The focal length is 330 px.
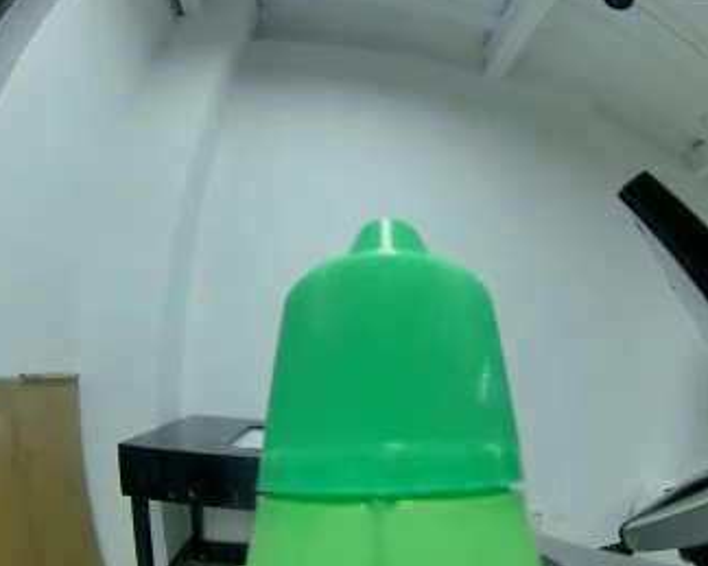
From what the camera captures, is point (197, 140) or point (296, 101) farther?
point (296, 101)

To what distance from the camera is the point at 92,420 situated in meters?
0.947

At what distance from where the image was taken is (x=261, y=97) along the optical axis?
1.488 meters

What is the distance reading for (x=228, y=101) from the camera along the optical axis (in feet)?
4.827

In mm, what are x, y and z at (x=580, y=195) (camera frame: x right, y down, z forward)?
(1141, -513, 1517)

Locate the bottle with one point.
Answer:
[392,534]

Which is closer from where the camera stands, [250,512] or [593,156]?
[250,512]

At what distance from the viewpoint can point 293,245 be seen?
133.7cm

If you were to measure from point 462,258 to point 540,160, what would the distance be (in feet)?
2.406

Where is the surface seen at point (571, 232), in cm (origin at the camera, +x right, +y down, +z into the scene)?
(105.2, -29.8, 146.0)

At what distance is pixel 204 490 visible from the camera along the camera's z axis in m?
0.682

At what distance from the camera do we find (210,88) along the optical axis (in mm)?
1281

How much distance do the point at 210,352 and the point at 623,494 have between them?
7.150 feet

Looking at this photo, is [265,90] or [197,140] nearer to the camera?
[197,140]

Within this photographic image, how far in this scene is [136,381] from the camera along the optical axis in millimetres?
998

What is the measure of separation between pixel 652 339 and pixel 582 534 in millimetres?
1152

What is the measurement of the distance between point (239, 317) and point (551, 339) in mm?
1343

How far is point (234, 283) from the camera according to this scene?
1289 millimetres
